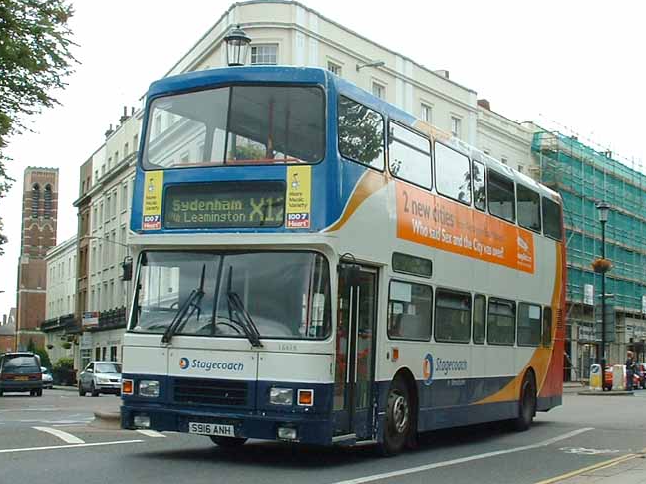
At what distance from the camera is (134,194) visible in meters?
12.7

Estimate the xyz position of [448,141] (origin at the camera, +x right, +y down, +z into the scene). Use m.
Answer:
(1.92, -1.54, 15.83)

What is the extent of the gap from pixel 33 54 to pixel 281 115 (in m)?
20.4

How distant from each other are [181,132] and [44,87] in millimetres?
20156

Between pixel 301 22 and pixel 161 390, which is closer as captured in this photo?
pixel 161 390

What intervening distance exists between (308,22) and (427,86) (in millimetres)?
9765

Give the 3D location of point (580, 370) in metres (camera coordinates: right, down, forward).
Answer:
(16.61, 8.32, 66.37)

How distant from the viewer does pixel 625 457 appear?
14.2m

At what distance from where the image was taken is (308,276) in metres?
11.9

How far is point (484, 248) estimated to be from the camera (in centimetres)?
1666

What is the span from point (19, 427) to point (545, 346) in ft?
32.6

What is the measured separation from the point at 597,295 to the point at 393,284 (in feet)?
186

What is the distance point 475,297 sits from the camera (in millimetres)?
16313

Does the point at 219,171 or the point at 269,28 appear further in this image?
the point at 269,28

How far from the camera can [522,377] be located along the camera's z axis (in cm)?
1889

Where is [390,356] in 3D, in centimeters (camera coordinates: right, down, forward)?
(88, 149, 1341)

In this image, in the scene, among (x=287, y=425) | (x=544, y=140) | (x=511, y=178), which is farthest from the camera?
(x=544, y=140)

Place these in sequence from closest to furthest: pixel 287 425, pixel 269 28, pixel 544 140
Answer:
pixel 287 425
pixel 269 28
pixel 544 140

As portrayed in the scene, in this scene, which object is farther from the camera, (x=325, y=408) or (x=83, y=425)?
(x=83, y=425)

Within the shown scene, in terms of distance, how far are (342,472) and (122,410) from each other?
2814 mm

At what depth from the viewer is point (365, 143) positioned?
13.1m

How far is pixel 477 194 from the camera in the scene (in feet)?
54.7

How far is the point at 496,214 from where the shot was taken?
17.5 m
